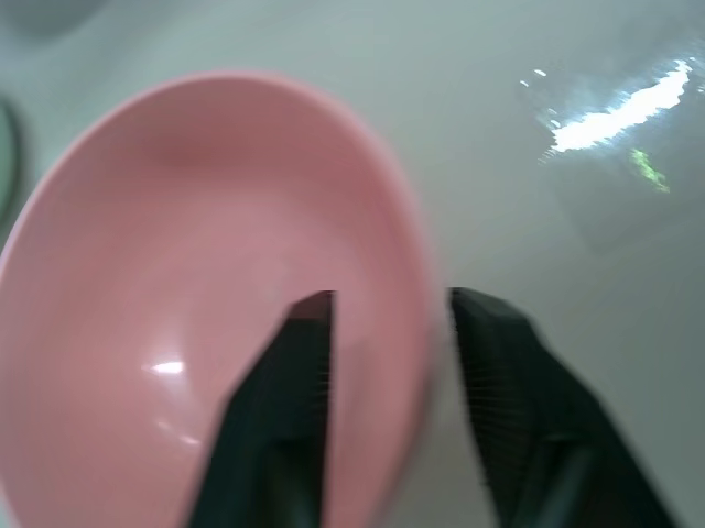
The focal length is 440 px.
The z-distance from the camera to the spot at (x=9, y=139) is 8.6 in.
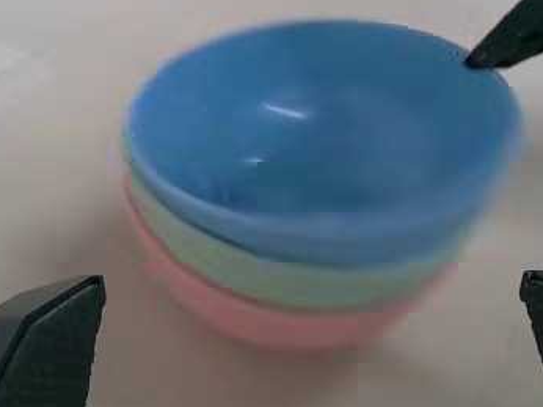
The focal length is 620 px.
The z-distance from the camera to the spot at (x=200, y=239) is 7.3 in.
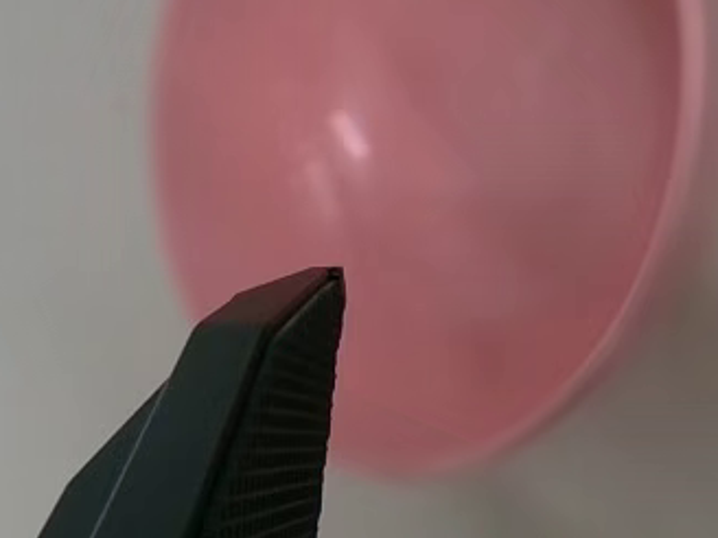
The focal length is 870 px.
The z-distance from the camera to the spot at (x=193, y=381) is 2.9 in.
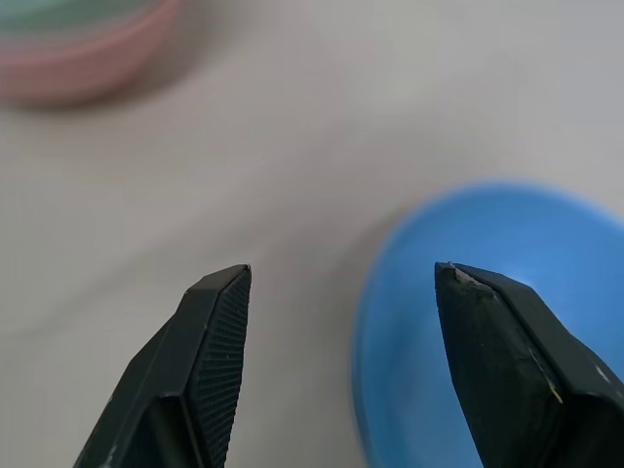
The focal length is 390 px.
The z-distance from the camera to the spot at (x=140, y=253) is 6.5 in.
